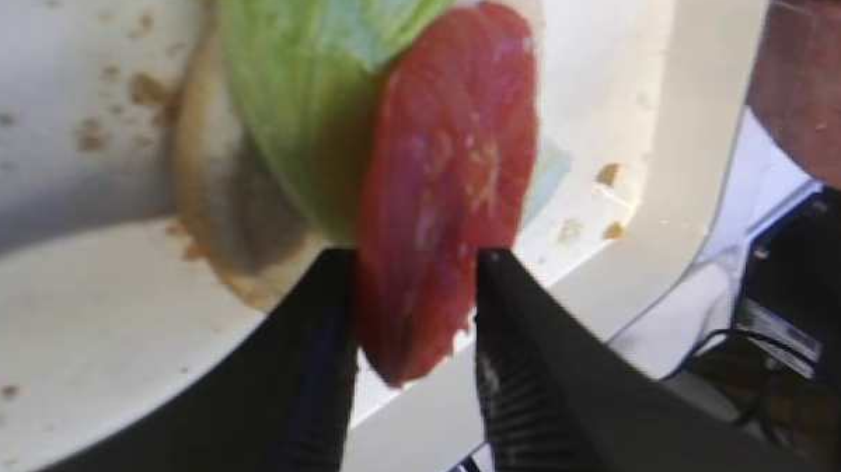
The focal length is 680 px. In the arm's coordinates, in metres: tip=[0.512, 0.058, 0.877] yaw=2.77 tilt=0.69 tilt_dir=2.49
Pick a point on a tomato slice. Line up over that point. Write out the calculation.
Tomato slice: at (454, 150)
Going straight down, the gripper lands at: (419, 297)
Error right in the picture: about 0.011 m
Error up in the picture: about 0.025 m
Picture right, in the arm's axes = (cos(yaw), sin(yaw)) = (cos(2.77), sin(2.77)) = (-0.932, 0.363)
Picture up, in the arm's axes = (-sin(yaw), cos(yaw)) = (-0.363, -0.932)
Move = error right * picture right + error up * picture up = 0.011 * (-0.932, 0.363) + 0.025 * (-0.363, -0.932) = (-0.019, -0.019) m
New position = tip + move = (0.512, 0.058) + (-0.019, -0.019) = (0.493, 0.039) m
Length of the move = sqrt((-0.019)^2 + (-0.019)^2) = 0.027 m
Already lined up (within 0.02 m)? 0.027 >= 0.02, so no
